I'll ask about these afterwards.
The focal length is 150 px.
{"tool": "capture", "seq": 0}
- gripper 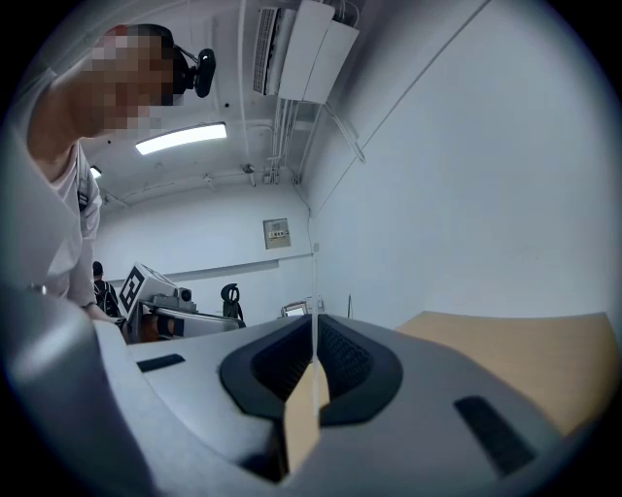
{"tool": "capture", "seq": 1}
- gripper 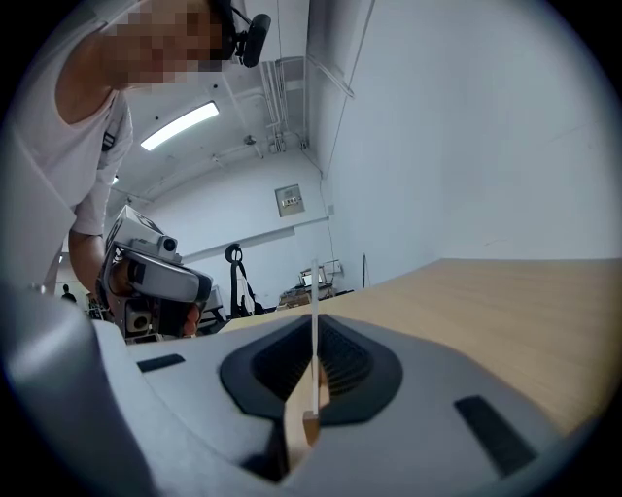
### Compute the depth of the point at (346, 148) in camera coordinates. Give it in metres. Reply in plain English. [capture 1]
Approximately 1.27 metres.

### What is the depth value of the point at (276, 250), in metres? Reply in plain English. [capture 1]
Roughly 2.52 metres from the viewpoint.

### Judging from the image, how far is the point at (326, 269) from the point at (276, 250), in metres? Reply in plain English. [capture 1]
Close to 0.92 metres.

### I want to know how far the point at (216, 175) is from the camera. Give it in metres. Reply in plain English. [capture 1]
Around 2.43 metres.

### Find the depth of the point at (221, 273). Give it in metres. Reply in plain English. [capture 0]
2.25 metres or so.

